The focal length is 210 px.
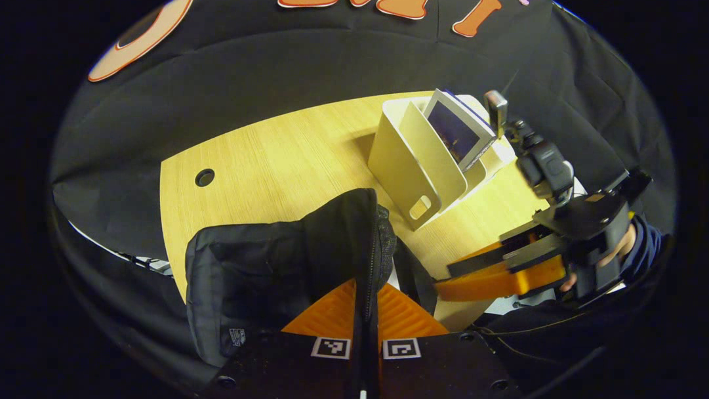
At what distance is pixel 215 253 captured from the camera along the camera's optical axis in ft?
0.97

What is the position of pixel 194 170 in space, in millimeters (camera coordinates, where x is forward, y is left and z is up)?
(441, 432, 87)

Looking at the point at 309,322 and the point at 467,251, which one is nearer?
the point at 309,322

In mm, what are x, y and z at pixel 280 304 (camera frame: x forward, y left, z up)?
(291, 124, -196)

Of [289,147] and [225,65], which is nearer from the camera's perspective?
[225,65]

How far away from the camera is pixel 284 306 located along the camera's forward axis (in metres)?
0.29

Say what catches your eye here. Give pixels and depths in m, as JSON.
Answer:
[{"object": "cream bookshelf", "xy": [414, 163], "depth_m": 0.354}]

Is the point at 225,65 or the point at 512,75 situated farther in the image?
the point at 512,75

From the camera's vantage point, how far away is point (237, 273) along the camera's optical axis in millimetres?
301

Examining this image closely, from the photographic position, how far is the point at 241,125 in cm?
51.2

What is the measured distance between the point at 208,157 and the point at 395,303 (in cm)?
59.5

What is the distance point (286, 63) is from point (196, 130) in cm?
31.2

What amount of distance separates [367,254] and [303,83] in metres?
0.54

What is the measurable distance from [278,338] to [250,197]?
1.391 ft

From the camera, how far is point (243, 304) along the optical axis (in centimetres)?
27.2

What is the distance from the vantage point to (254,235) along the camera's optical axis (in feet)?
1.10

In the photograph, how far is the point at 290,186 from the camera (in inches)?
18.11

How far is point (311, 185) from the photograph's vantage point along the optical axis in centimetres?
47.0
